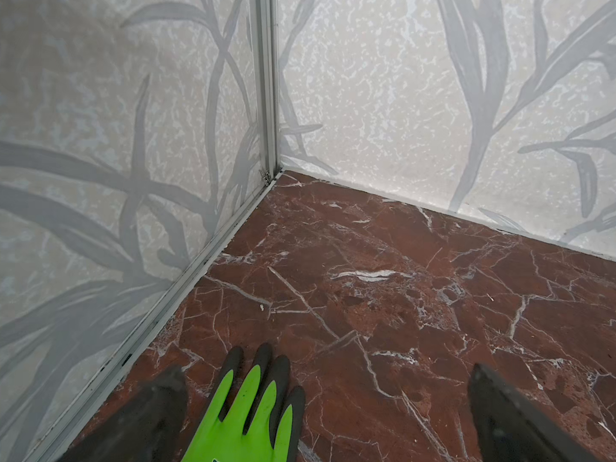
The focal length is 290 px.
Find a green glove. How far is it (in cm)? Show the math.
Pixel: (241, 443)
Opposite edges: (207, 406), (301, 422)
Size in the image = sqrt((301 - 207)**2 + (422 - 406)**2) = 95 px
Real size ~ 9.0 cm
Distance = focal length * real size / size in the image = 290 * 9.0 / 95 = 27.5 cm
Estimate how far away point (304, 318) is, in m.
0.368
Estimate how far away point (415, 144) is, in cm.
52.7
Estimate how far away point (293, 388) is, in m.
0.295
